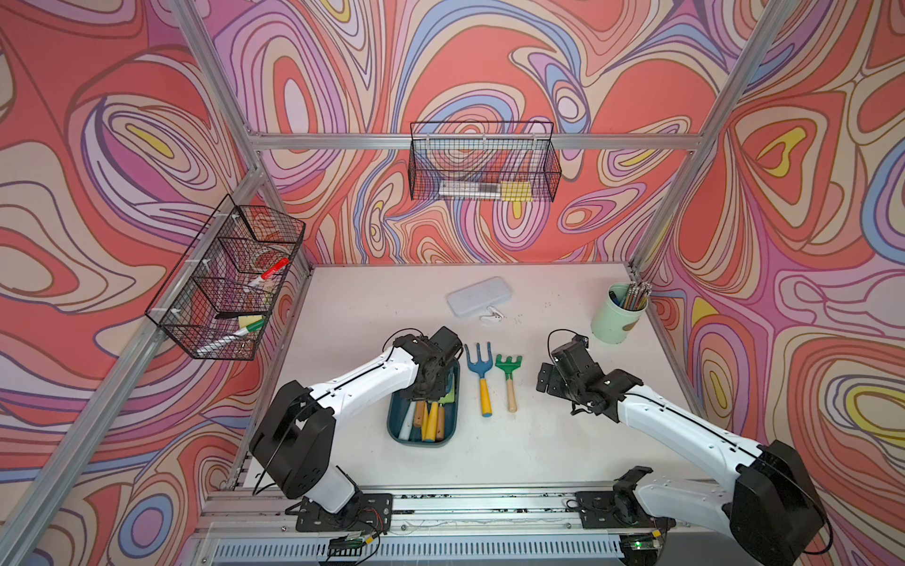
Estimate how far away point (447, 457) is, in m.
0.84
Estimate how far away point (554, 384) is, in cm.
77.3
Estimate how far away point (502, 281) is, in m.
1.16
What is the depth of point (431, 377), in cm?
63.0
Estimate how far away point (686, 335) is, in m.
1.01
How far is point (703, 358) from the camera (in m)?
0.94
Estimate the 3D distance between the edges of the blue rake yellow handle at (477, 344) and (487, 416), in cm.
21.3
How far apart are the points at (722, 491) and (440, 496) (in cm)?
54.4
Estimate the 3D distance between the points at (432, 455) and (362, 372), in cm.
41.6
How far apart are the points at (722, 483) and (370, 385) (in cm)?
48.9
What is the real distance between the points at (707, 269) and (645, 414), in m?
0.59
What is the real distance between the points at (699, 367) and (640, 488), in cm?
49.7
